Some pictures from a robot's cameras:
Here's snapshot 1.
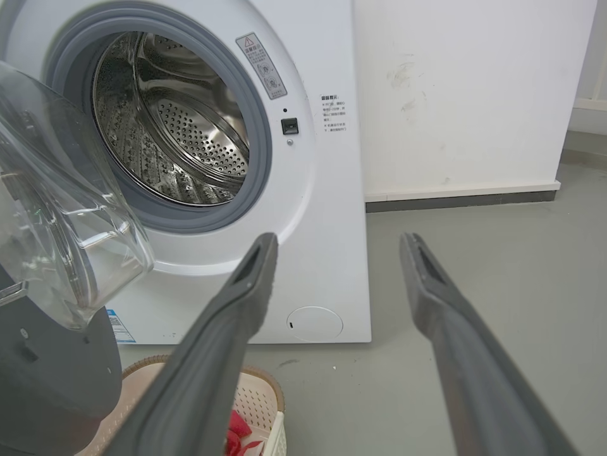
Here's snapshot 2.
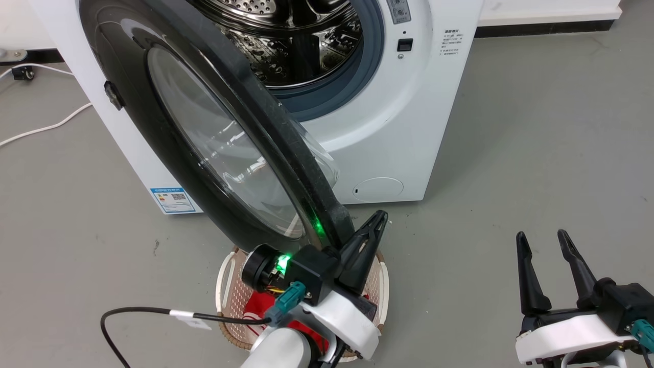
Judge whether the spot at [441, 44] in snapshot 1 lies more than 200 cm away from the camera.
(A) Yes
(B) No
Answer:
B
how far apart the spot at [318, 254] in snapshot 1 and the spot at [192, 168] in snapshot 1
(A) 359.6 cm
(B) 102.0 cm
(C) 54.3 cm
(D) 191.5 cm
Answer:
C
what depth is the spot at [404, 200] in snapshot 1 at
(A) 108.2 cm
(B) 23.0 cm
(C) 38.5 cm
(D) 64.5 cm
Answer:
A
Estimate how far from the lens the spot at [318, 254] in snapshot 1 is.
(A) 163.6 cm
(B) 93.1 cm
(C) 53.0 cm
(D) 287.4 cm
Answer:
C
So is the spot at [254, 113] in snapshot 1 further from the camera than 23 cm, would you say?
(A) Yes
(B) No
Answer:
A
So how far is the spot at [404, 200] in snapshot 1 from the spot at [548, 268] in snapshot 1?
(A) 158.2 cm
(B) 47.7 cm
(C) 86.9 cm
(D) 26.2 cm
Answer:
B
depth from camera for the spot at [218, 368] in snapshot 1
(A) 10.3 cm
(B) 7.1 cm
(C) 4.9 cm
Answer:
B
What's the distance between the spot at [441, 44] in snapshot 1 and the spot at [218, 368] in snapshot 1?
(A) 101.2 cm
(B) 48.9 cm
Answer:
A
